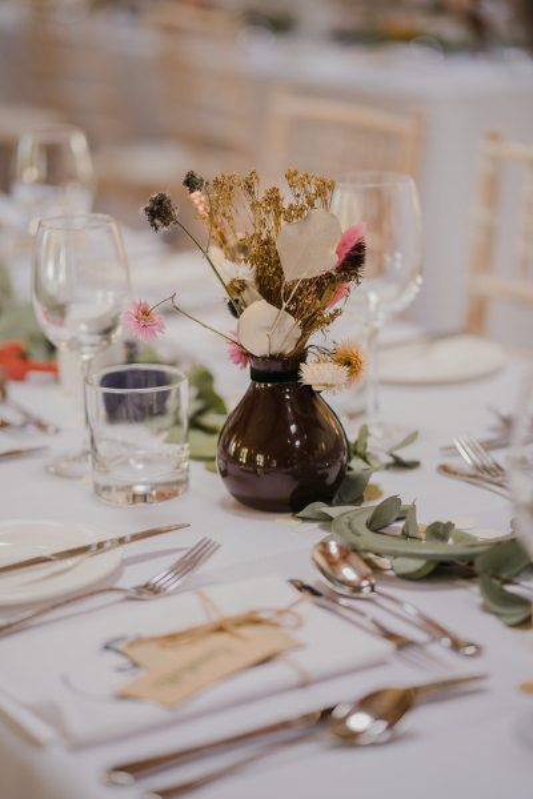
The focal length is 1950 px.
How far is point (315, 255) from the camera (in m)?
1.235
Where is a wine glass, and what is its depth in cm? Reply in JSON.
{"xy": [383, 260], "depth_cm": 148.6}
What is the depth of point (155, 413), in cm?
133.5
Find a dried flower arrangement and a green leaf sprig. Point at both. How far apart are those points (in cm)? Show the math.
Dried flower arrangement: at (271, 268), depth ≈ 126.1 cm
Green leaf sprig: at (429, 547), depth ≈ 118.8 cm
Gap across the image ≈ 20.0 cm
Depth gap = 126.1 - 118.8 = 7.3 cm
Straight-line distance = √(gap across the image² + depth gap²) = √(20.0² + 7.3²) = 21.3 cm
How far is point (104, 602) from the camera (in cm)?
115.1
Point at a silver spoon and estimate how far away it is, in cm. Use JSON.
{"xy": [365, 586], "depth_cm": 115.1}
